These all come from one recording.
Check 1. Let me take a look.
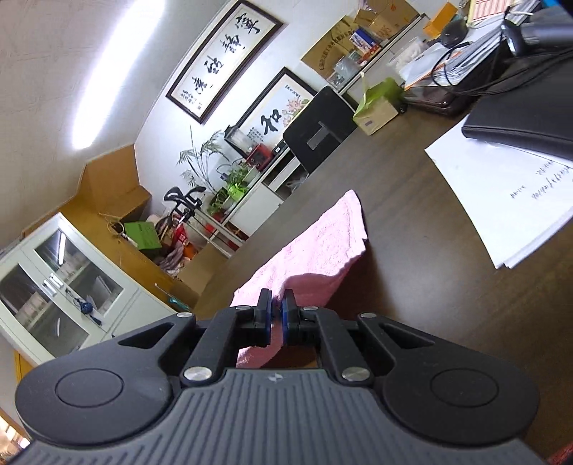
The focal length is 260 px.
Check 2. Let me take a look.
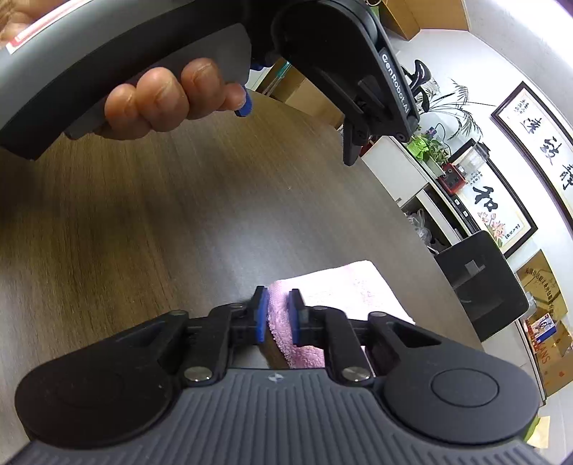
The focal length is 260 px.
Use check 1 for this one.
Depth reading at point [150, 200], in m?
2.68 metres
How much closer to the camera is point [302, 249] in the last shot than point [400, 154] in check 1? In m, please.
0.08 metres
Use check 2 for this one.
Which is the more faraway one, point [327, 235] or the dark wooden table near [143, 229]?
point [327, 235]
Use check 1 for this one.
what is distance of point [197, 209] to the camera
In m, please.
1.79 metres
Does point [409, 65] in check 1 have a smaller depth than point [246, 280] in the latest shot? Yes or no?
no
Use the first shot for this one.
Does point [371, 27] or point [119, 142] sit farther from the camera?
point [119, 142]
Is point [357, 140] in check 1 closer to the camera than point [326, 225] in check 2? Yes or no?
no
